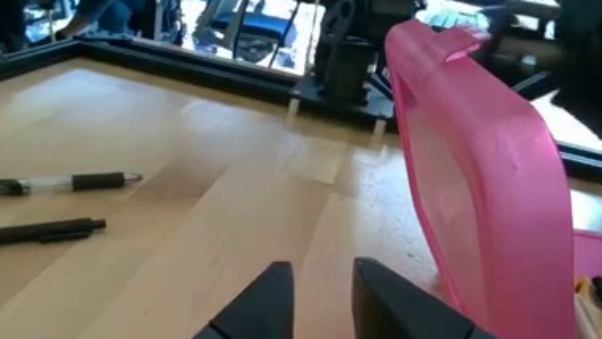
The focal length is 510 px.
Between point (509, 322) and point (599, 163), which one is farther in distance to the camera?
point (599, 163)

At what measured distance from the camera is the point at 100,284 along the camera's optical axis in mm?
286

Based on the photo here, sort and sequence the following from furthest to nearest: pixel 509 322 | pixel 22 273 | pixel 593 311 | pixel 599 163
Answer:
pixel 599 163 → pixel 593 311 → pixel 22 273 → pixel 509 322

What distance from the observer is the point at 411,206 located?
468 mm

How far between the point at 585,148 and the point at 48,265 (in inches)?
24.82

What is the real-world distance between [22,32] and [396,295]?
3079 millimetres

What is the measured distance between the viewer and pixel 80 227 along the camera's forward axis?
0.320 m

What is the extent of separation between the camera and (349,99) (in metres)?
0.642

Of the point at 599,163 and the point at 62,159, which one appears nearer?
the point at 62,159

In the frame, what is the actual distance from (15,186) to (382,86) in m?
0.467

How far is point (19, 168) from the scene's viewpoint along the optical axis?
1.262 ft

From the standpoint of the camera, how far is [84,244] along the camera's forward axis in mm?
316

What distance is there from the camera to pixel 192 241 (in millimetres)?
347

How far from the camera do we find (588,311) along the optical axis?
323 millimetres

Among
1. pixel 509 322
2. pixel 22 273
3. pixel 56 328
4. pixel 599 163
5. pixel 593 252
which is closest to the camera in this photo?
pixel 509 322

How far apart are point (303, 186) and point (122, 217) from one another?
168 millimetres

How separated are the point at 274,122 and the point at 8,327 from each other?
0.395m

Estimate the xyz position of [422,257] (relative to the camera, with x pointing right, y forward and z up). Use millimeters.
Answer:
(90, 392, -66)

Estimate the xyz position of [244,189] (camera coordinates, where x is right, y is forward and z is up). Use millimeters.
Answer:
(-48, 432, -17)

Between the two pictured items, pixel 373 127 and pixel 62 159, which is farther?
pixel 373 127

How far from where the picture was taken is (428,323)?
74 mm

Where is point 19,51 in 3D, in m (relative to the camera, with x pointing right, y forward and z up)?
(-0.339, 0.594, 0.142)

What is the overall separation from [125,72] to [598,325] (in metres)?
0.581
